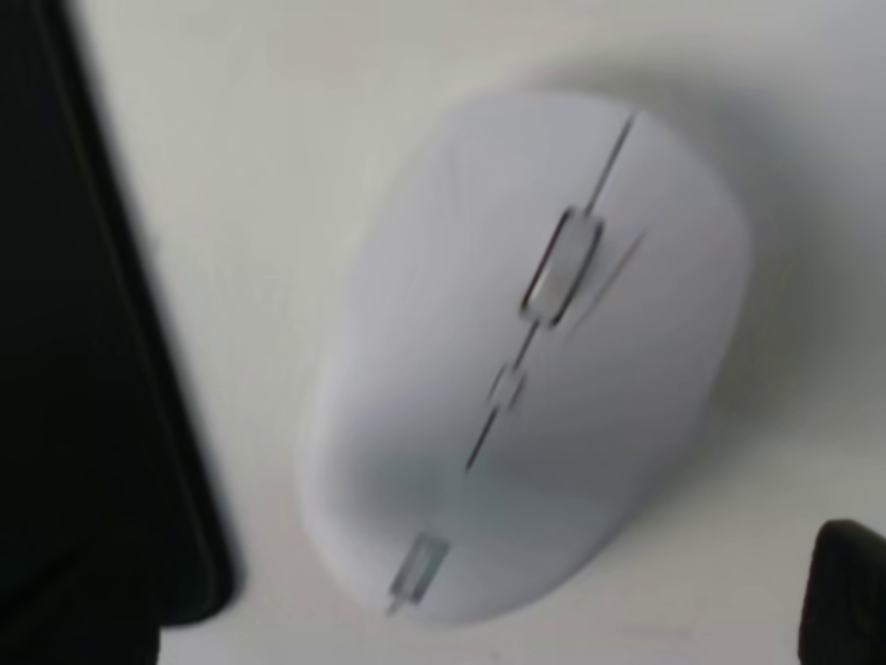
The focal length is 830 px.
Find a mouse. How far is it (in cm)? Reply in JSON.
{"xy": [543, 298], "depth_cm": 12.5}
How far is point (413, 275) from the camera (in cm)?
12.9
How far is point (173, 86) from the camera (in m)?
0.146
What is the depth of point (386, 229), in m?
0.130
